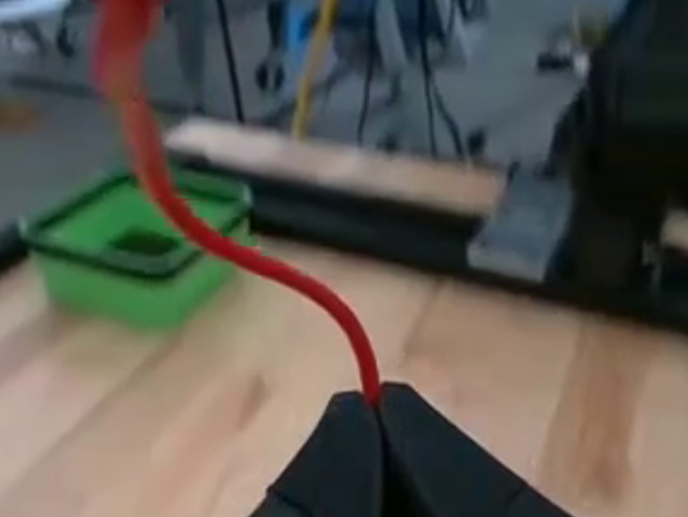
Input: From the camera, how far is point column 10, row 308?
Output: 0.479 m.
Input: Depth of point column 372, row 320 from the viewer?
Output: 0.484 m.
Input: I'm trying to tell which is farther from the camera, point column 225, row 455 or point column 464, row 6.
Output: Point column 464, row 6.
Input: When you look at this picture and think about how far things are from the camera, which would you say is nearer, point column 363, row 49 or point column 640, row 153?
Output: Point column 640, row 153.
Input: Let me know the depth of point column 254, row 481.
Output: 0.363 m.
